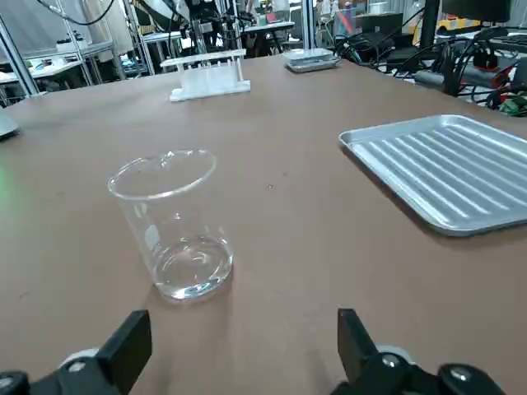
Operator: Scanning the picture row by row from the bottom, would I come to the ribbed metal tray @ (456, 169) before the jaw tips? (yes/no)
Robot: no
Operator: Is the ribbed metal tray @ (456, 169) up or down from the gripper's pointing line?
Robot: up
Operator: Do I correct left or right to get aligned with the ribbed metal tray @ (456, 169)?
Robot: right
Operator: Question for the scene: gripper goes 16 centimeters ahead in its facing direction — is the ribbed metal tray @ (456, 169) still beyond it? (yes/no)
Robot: yes
